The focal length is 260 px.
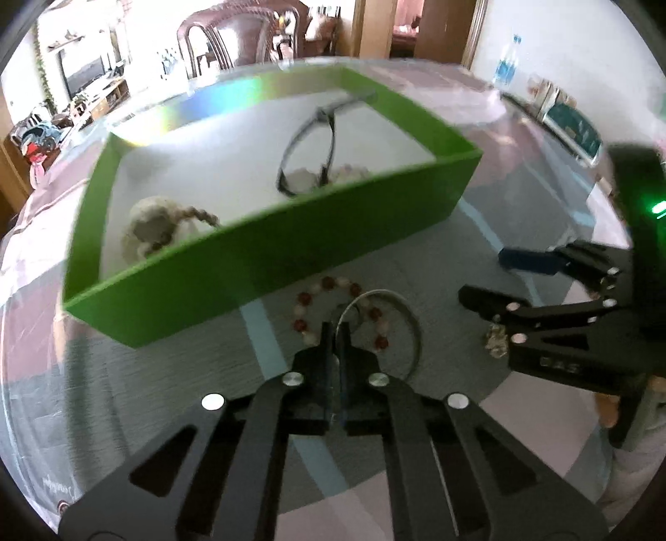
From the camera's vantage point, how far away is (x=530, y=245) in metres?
0.202

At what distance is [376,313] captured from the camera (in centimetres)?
15.9

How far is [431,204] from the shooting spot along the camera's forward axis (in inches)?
6.64

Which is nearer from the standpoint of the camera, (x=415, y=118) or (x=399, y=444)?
(x=399, y=444)

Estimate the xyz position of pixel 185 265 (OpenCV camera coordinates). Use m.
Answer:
(-0.065, 0.001, 0.099)

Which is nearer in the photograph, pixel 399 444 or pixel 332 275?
pixel 399 444

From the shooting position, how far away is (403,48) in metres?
2.881

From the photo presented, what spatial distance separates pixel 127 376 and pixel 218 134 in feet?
0.817

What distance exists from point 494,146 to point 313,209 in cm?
35.1

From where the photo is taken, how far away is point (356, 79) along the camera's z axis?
0.746ft

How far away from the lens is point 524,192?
0.250m

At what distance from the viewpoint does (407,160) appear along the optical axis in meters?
0.225

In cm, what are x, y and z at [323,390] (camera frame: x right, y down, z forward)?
(-0.3, 4.3, 8.0)

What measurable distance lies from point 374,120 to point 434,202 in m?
0.133

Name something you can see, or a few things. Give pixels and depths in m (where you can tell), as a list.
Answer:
- silver bangle (415,327)
- black watch strap (312,142): 0.252 m
- water bottle (510,58)
- green box (271,266): 0.135 m
- red-and-white bead bracelet (329,283)

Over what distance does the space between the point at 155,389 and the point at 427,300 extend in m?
0.191

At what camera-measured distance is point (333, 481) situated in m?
0.103

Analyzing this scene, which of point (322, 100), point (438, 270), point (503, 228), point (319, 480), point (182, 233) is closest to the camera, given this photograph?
point (319, 480)
